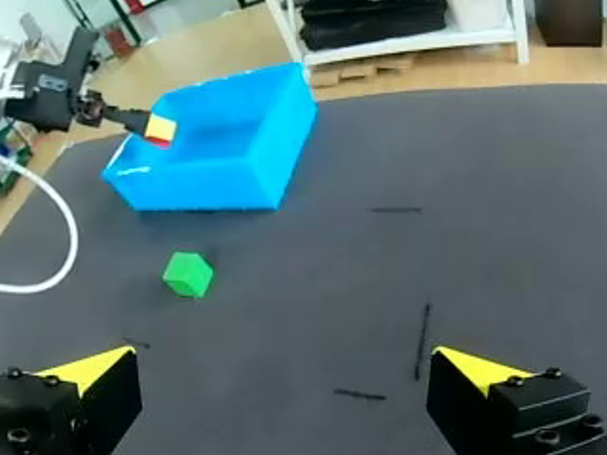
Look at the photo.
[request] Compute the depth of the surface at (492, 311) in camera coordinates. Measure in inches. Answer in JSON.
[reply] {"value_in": 10.1}
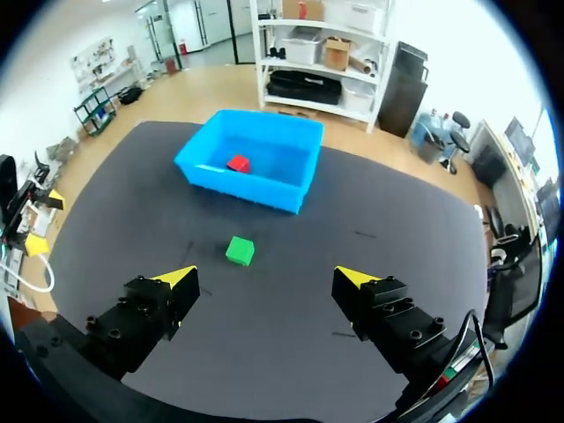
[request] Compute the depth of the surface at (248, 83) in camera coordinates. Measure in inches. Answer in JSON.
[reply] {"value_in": 83.5}
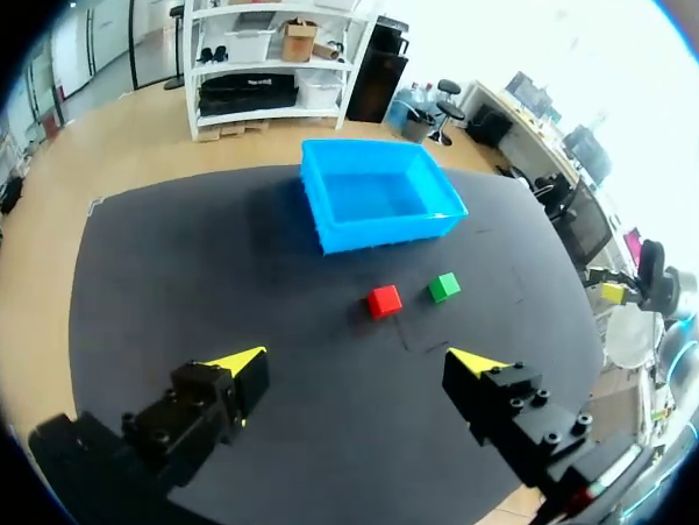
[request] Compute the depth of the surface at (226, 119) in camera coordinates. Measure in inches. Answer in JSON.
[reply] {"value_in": 52.0}
